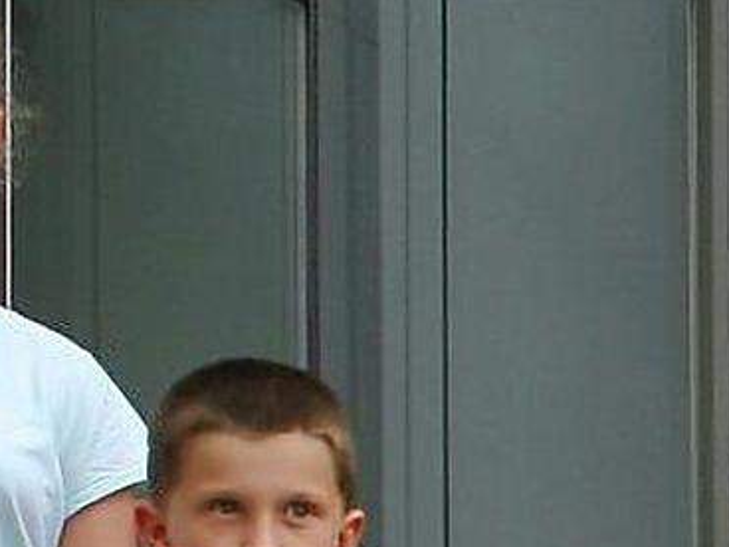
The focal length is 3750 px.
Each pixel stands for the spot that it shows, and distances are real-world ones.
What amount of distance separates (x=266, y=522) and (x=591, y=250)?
17.5 feet

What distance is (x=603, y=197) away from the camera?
29.1 ft

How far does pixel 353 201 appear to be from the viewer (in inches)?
359

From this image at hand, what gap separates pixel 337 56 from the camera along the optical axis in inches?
356

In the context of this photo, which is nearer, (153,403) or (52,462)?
(52,462)

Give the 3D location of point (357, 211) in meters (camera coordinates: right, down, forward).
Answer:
(-0.02, -0.15, 9.10)

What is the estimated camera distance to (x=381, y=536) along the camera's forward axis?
29.3ft

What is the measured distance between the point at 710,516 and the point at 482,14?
8.54 feet

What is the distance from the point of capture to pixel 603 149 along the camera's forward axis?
29.2ft

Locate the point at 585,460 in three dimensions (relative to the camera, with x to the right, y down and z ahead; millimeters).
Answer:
(523, 444, 8881)

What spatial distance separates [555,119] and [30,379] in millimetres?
5271

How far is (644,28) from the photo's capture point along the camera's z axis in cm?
893

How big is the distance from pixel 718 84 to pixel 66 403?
3038mm

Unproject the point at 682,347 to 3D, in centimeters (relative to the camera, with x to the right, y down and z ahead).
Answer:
(75, 17, 883)

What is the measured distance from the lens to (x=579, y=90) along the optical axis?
29.3ft

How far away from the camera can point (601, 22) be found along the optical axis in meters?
8.94

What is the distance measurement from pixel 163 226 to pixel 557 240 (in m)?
1.32

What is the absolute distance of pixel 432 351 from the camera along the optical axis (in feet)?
29.4

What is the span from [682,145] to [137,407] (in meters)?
1.80
